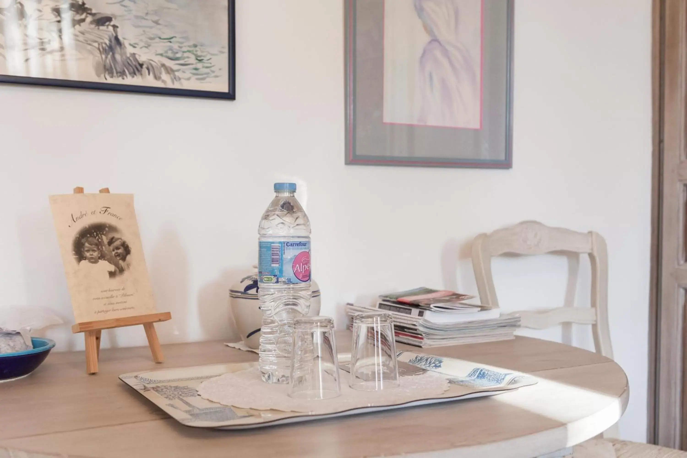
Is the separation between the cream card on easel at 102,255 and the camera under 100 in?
Yep.
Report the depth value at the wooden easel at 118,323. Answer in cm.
~122.1 cm.
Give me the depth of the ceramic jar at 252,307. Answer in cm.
~132.1 cm.
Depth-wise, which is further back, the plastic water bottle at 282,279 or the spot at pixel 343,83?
The spot at pixel 343,83.
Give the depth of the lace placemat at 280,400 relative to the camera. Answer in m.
~1.021 m.
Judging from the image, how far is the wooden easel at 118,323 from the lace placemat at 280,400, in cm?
~30.8 cm.
